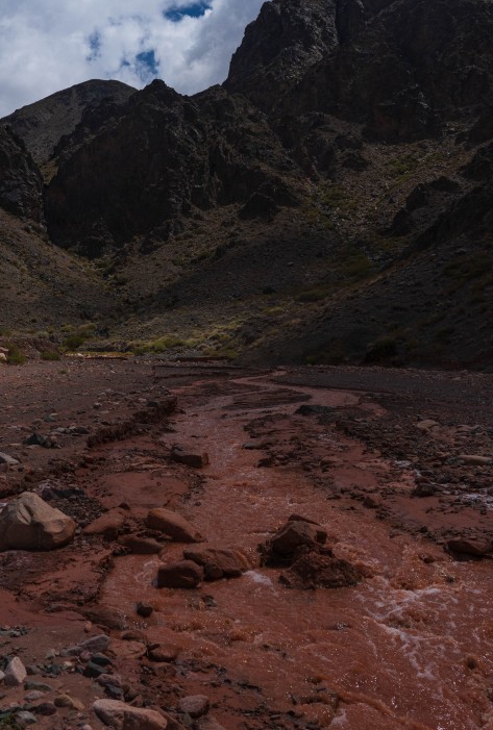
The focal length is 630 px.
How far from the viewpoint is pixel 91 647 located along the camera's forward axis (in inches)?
215

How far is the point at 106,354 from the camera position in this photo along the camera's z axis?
2185 inches

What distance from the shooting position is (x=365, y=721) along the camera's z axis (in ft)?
16.9

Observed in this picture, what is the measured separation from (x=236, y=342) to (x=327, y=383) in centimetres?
2489

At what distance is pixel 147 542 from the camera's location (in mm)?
8469

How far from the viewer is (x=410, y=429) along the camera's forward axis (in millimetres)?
15498

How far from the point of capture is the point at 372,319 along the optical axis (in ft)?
138

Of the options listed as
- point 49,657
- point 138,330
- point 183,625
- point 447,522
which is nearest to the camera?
point 49,657

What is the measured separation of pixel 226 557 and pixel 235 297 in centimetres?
7144

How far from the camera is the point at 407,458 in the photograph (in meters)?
12.8

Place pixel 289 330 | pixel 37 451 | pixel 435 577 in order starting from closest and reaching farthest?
pixel 435 577 → pixel 37 451 → pixel 289 330

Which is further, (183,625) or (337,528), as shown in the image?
(337,528)

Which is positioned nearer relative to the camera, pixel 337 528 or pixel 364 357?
pixel 337 528

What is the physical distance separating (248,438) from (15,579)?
9.52m

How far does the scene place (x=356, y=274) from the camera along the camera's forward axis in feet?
236

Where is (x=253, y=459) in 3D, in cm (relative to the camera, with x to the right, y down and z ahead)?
(16, 206, 1389)

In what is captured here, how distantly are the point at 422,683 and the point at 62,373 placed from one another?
2457cm

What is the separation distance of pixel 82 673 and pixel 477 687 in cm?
335

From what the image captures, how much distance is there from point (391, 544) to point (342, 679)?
10.3ft

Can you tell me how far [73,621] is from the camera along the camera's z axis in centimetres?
626

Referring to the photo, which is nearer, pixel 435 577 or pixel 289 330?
pixel 435 577

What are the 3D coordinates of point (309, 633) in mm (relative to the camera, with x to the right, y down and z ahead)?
(633, 2697, 6505)

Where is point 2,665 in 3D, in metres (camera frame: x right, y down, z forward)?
(-1.76, 2.17, 4.76)
